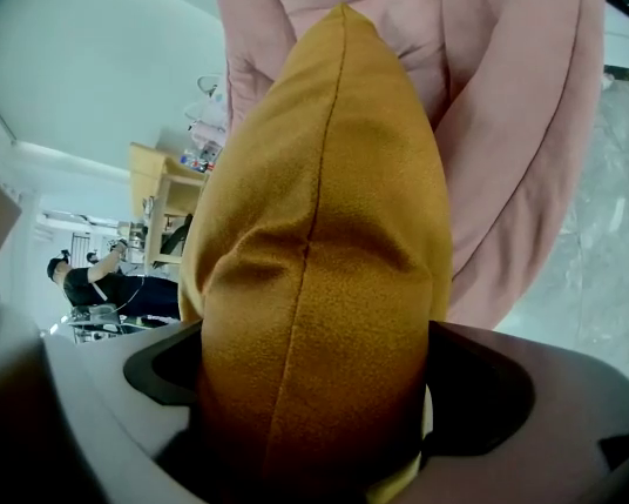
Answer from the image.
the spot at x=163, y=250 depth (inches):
42.3
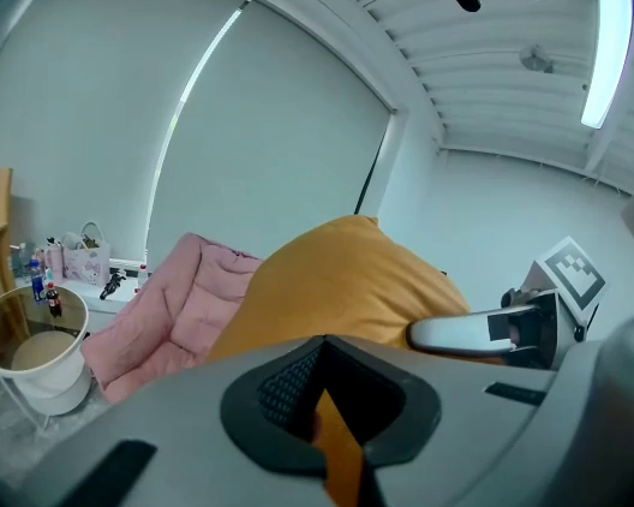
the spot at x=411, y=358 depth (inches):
2.9
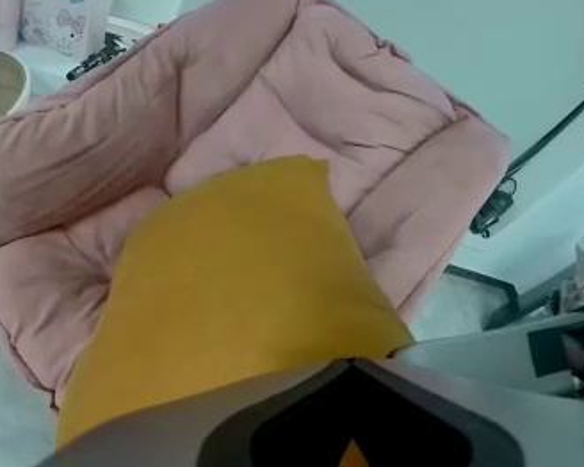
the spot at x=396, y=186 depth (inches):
16.6
